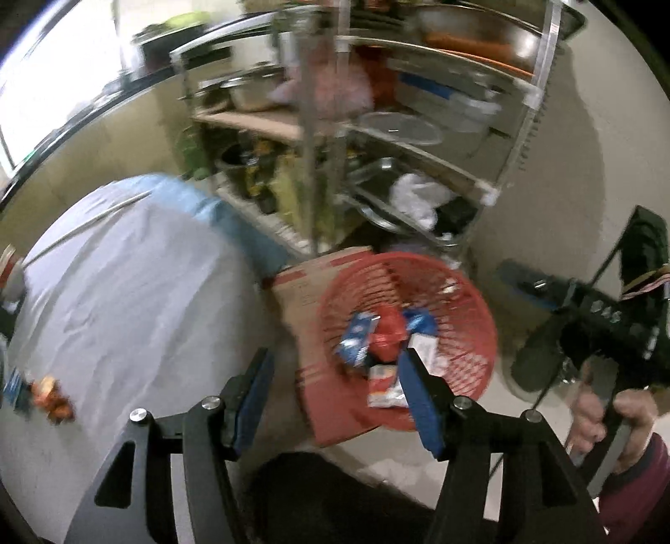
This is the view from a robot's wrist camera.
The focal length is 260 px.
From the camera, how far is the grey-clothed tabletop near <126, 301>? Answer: 253 millimeters
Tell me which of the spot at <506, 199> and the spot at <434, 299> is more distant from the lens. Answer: the spot at <506, 199>
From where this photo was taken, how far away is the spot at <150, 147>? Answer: 1050 millimeters
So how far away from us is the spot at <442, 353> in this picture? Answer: 360 millimeters
